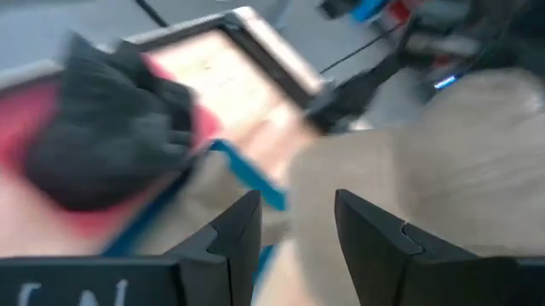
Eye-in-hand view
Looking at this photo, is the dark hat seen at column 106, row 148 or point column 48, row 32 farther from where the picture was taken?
Point column 48, row 32
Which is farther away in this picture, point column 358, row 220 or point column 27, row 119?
Point column 27, row 119
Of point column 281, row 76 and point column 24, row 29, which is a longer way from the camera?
Point column 24, row 29
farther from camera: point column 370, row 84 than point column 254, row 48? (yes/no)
No
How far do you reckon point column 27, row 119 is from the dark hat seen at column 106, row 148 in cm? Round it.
14cm
